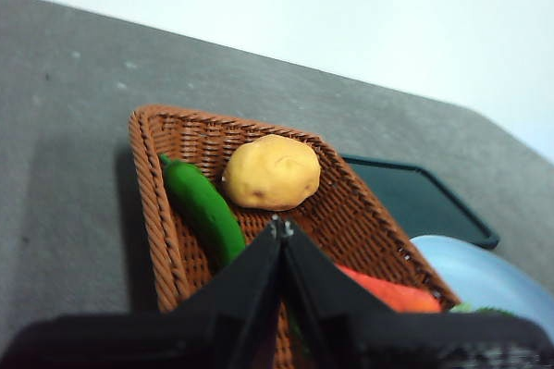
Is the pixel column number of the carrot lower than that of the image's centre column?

no

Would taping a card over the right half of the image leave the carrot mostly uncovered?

no

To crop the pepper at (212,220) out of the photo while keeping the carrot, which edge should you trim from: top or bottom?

top

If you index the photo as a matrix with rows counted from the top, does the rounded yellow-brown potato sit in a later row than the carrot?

no

